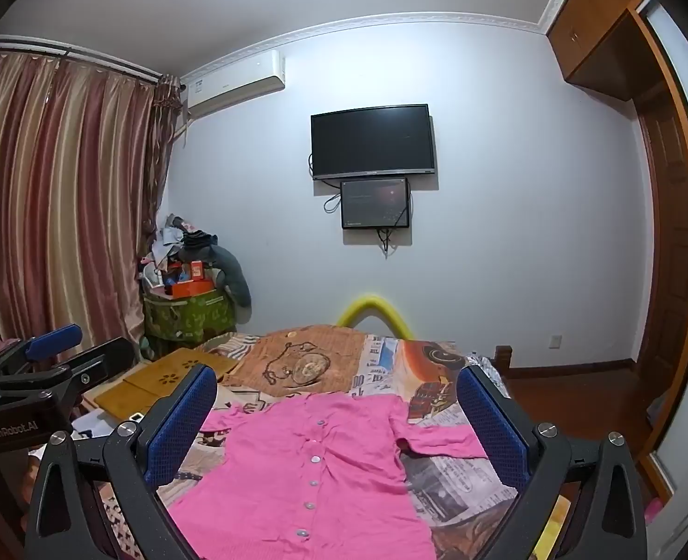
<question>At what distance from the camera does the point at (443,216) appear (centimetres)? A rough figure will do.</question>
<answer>Its depth is about 157 centimetres.</answer>
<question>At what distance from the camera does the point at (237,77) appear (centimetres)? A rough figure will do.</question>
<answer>Its depth is about 159 centimetres.</answer>
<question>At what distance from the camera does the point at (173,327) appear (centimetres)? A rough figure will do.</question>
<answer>Its depth is about 163 centimetres.</answer>
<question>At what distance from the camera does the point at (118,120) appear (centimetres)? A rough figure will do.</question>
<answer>Its depth is about 138 centimetres.</answer>
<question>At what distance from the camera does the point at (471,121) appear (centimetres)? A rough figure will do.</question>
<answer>Its depth is about 142 centimetres.</answer>
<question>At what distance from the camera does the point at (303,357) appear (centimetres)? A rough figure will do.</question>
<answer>Its depth is about 93 centimetres.</answer>
